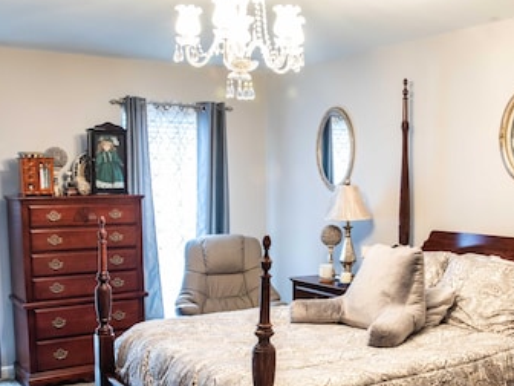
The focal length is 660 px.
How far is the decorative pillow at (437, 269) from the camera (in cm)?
401.2
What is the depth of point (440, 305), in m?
3.547
